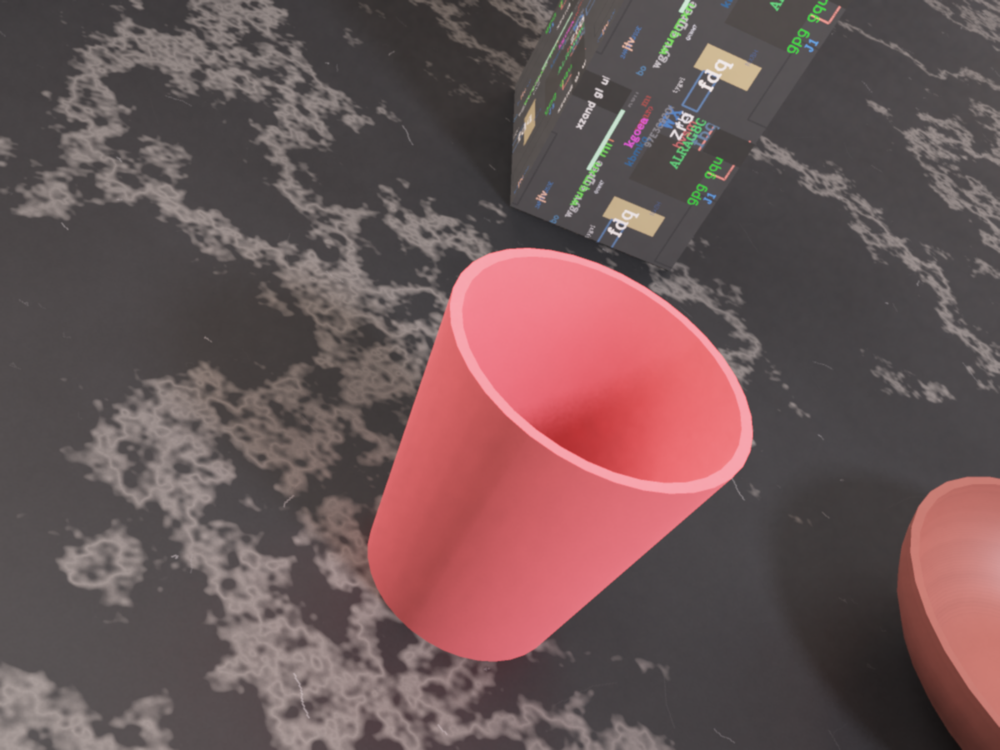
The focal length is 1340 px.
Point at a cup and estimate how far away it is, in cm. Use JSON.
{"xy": [518, 501], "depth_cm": 29.3}
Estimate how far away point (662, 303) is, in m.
0.341
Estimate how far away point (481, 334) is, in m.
0.338
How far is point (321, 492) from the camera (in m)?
0.359
